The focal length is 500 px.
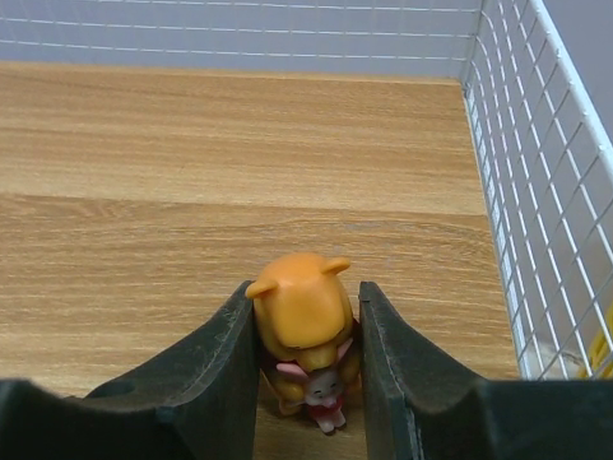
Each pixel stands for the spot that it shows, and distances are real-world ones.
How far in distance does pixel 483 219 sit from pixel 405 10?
0.352 feet

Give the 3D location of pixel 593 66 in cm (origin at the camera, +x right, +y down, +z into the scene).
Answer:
(20.8, -11.8, 34.9)

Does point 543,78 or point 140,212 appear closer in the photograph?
point 543,78

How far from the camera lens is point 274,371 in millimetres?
126

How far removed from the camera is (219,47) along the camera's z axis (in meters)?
0.250

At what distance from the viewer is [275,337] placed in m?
0.119

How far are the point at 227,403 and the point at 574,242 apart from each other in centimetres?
8.9

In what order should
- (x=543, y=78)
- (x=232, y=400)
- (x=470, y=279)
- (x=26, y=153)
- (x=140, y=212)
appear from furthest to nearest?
(x=26, y=153) → (x=140, y=212) → (x=470, y=279) → (x=543, y=78) → (x=232, y=400)

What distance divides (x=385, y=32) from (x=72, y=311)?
179mm

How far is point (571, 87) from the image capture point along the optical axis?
124mm

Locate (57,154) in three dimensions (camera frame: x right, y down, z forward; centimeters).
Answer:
(-10.5, -3.2, 21.7)

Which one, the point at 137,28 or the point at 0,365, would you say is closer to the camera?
the point at 0,365

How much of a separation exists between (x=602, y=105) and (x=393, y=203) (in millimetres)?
272

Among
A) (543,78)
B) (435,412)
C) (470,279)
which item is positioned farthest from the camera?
(470,279)

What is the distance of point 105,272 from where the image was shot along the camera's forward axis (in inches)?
6.92

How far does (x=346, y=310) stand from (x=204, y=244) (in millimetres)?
79

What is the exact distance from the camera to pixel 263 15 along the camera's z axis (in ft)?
0.775

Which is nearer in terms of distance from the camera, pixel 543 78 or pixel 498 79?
pixel 543 78

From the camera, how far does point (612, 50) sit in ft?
1.102

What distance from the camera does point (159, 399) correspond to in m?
0.068

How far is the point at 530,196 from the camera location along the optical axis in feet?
0.499

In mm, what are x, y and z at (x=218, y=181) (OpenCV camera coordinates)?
(-35, -20, 204)
